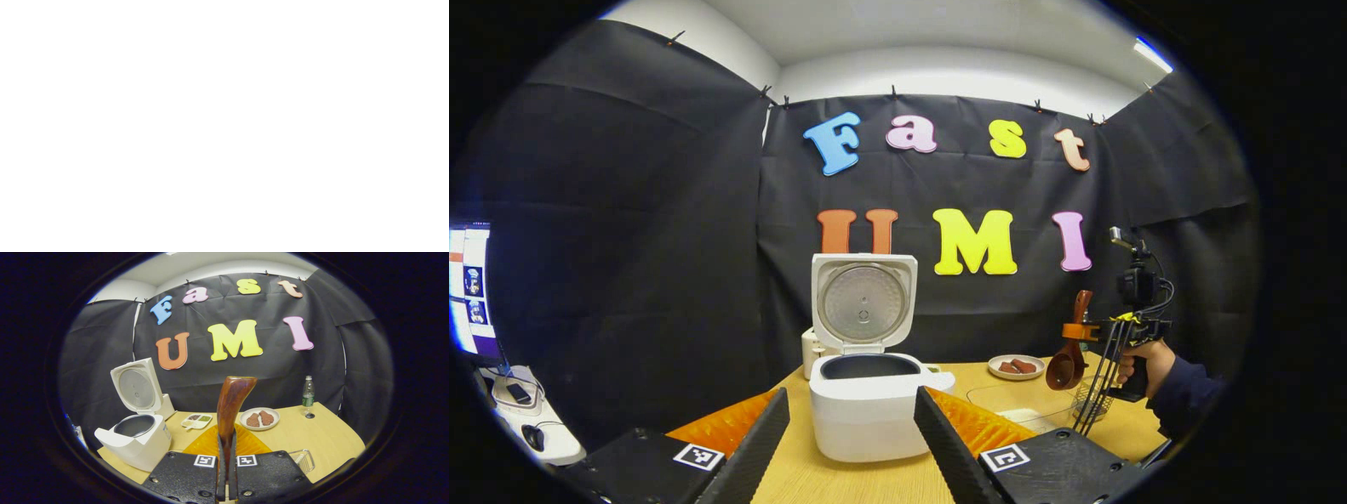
(1) What's the camera depth reading for the surface at column 1021, row 105?
a. 232 cm b. 109 cm
Solution: b.
(2) Looking at this photo, what's the depth of the white rice cooker at column 865, row 409?
a. 52 cm b. 29 cm
Solution: b.
(3) Which is nearer to the camera, would you say: the surface at column 800, row 348 or the surface at column 788, row 449?
a. the surface at column 800, row 348 b. the surface at column 788, row 449
Solution: b.
(4) How far into the scene is the surface at column 802, row 74, counting from the camera?
a. 127 cm b. 277 cm
Solution: a.
(5) Which has the larger distance to the camera, the surface at column 1063, row 265 or the surface at column 661, row 122?
a. the surface at column 1063, row 265 b. the surface at column 661, row 122
Solution: a.
